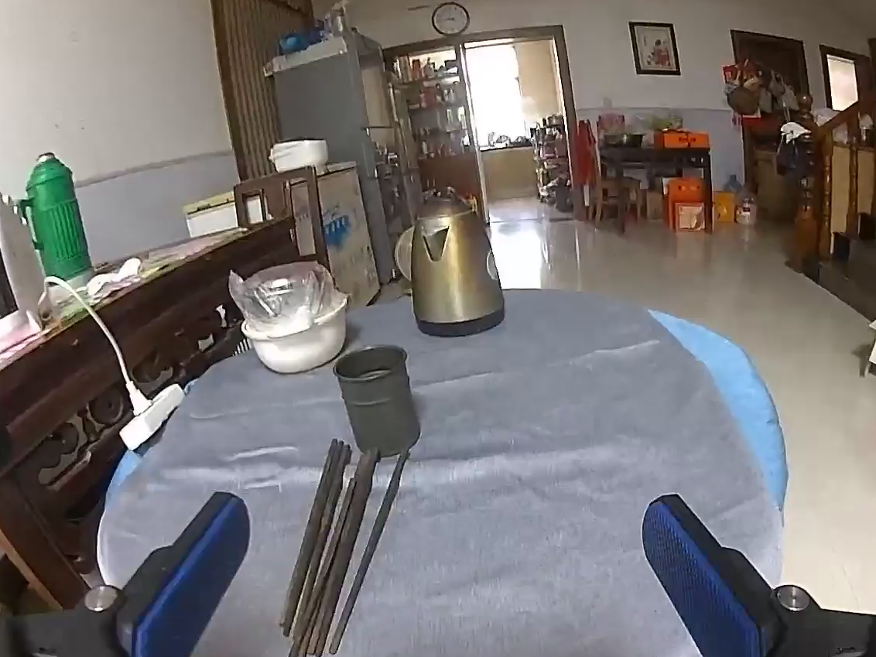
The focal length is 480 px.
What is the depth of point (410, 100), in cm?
437.5
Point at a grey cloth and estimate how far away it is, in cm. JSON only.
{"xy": [513, 634], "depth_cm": 29.4}
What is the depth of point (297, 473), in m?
0.500
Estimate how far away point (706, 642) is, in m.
0.073
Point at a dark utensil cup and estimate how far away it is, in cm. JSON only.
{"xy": [376, 389], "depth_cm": 47.7}
